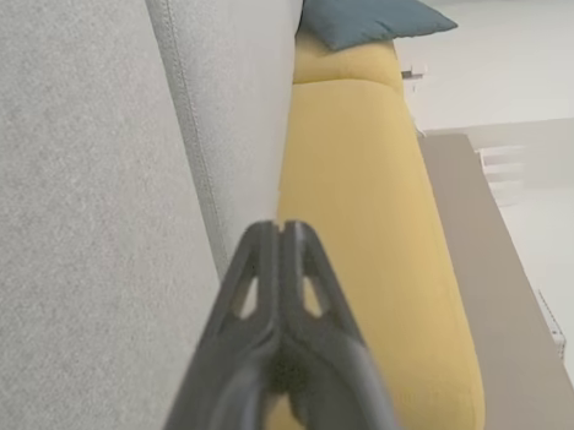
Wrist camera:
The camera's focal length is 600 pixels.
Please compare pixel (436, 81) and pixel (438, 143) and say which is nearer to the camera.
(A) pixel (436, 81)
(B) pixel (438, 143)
B
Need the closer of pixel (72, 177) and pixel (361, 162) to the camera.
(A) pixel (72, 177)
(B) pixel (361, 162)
A
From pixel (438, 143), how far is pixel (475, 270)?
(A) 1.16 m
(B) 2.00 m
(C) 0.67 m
C
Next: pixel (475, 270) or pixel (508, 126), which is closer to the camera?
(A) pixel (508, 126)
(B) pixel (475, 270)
B
